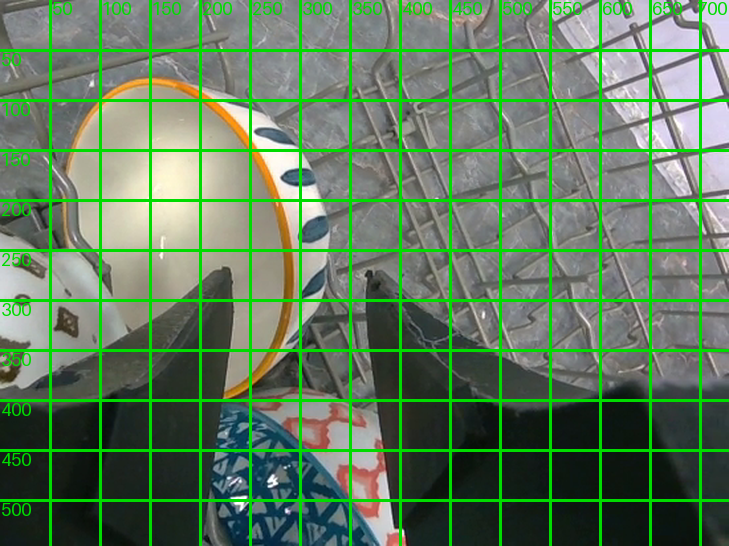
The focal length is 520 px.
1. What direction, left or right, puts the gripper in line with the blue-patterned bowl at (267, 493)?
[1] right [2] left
[2] left
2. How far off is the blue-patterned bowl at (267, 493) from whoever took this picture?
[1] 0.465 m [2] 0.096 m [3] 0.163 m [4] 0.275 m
[3] 0.163 m
